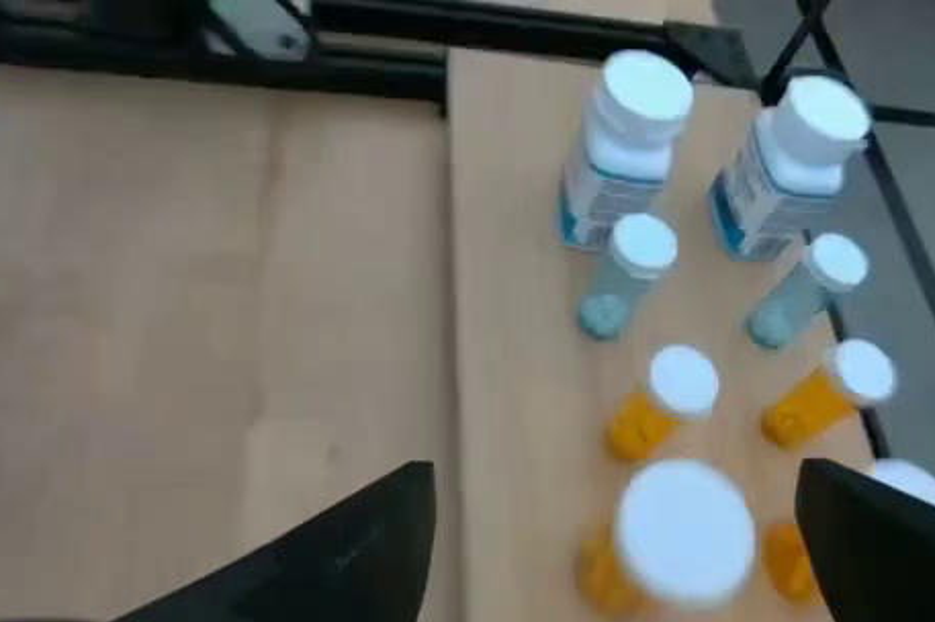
the medicine bottle @ (641, 101) offset from gripper (L/R) ... 2.5 centimetres right
gripper advance to level with the white cap @ (686, 539) ... 7.4 centimetres
Fingers up or down in cam image for the white cap @ (686, 539) ... Down
the medicine bottle @ (641, 101) forward offset from the gripper tips along the gripper's pointing direction ... 18.7 centimetres
the white cap @ (686, 539) lateral side vs the fingertips ... Right
